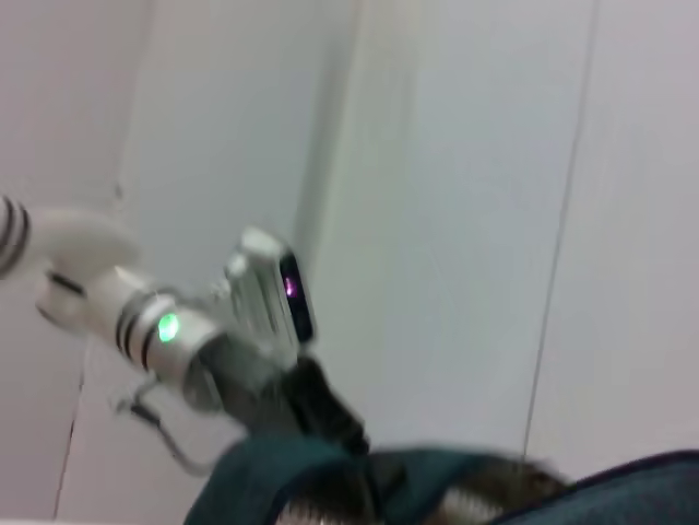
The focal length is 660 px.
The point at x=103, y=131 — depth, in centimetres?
150.0 centimetres
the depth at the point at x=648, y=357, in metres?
0.542 metres
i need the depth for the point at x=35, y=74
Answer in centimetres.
145.4 centimetres
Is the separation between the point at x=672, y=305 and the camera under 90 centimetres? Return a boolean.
true
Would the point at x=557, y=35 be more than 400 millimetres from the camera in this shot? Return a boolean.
true
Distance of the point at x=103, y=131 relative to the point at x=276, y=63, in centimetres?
42.5 centimetres
